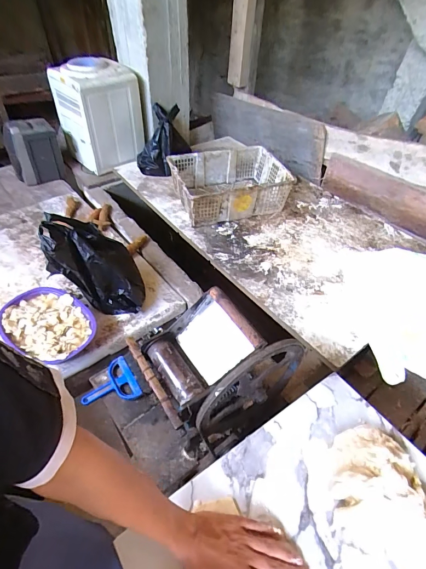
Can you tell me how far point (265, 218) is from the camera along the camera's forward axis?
4.717 ft

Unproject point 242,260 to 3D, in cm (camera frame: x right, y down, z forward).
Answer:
(11.3, -9.2, 124.6)

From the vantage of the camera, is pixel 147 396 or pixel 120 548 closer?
pixel 120 548

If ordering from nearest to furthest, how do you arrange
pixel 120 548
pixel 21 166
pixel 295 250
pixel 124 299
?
pixel 120 548, pixel 124 299, pixel 295 250, pixel 21 166

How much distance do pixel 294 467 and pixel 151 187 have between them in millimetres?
1332

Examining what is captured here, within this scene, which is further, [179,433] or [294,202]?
[294,202]

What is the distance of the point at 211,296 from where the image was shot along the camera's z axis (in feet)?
2.328

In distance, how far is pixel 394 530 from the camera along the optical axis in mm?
482

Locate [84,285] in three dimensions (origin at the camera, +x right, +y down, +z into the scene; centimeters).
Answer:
(-38.2, 0.2, 97.7)

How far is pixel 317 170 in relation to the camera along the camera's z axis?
5.735 ft

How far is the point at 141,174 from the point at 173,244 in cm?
50.5

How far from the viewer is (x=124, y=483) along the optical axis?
34.6 cm

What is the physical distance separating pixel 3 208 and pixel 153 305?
0.912m

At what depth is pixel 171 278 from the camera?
120.7cm

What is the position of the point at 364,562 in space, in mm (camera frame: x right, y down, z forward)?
(218, 400, 475)

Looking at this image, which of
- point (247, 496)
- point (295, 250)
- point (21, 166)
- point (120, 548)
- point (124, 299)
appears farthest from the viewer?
point (21, 166)

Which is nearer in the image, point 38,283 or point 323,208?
point 38,283

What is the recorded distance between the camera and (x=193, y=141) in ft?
7.298

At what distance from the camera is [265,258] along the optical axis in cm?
126.0

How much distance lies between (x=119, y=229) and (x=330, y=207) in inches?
38.23

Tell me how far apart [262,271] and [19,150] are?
1203 mm

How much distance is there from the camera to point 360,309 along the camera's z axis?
3.570 ft

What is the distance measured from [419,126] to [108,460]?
272.3cm
